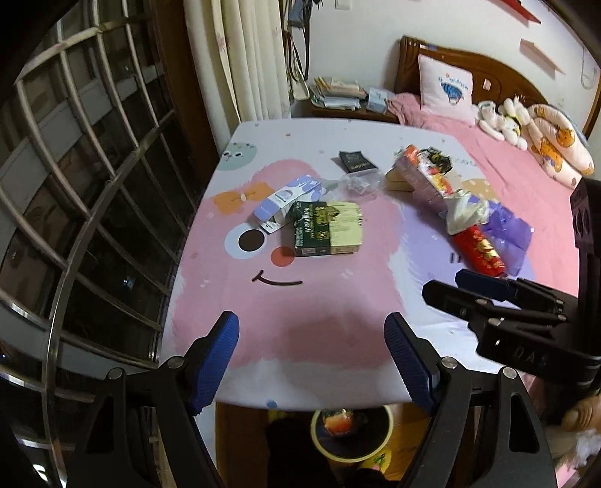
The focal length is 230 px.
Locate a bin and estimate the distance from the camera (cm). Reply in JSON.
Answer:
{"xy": [351, 431], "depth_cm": 67.8}

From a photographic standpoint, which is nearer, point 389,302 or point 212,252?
point 389,302

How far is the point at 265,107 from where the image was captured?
0.747 m

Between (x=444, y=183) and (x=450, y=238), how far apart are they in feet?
0.328

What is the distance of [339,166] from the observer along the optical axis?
472 millimetres

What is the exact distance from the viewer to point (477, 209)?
312mm

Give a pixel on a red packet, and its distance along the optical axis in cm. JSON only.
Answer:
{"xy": [479, 247], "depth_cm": 31.0}

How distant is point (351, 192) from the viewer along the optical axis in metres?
0.423

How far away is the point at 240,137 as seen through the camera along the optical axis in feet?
1.823

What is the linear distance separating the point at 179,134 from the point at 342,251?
0.760m

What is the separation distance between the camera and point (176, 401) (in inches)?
2.34

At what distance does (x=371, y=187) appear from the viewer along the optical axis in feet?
1.407

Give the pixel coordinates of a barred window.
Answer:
[86,187]

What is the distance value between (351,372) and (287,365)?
0.079 meters

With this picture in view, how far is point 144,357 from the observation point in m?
0.483

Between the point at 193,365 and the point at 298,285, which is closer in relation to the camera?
the point at 193,365

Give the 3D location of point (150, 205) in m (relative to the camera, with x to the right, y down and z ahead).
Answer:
(-0.486, -0.153, 0.567)

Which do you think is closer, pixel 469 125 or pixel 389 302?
pixel 389 302

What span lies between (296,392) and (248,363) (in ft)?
0.230

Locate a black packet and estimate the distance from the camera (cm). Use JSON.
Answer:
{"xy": [355, 161], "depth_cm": 46.9}

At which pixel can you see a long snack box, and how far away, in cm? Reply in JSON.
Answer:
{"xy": [424, 176], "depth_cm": 34.5}

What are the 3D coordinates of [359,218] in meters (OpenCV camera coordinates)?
(0.071, -0.054, 0.327)

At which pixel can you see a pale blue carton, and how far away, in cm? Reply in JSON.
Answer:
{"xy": [284, 198], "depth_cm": 37.0}
